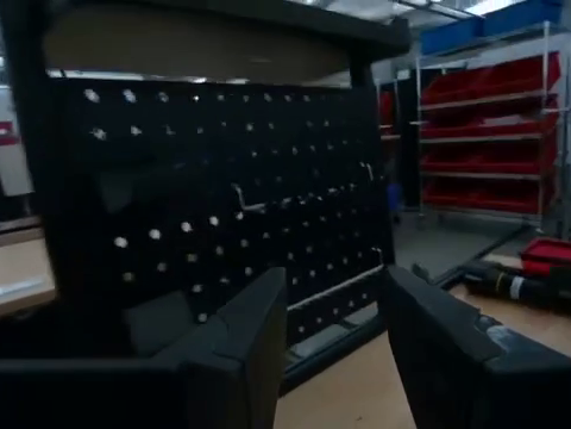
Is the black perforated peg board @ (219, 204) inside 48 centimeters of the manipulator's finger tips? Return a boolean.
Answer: true
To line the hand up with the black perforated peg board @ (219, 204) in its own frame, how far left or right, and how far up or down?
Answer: 10.3 centimeters left; 7.2 centimeters down
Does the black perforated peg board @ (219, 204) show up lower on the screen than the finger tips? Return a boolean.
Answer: false
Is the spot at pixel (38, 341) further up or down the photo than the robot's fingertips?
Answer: down
